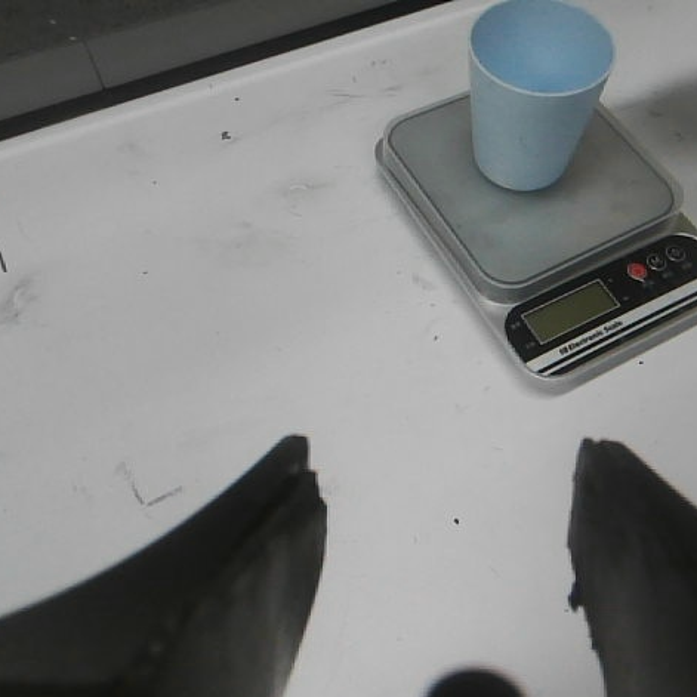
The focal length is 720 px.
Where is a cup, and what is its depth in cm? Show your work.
Position in the image: (539, 52)
Edge pixels: (471, 95), (598, 95)
Size in pixels = 598 - 471 = 127 px
Actual size ≈ 6.5 cm
Distance = focal length * actual size / size in pixels = 720 * 6.5 / 127 = 36.9 cm
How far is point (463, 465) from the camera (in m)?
0.375
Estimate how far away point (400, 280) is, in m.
0.435
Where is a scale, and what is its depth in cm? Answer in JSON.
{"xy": [585, 270], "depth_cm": 41.8}
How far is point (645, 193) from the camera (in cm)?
43.5
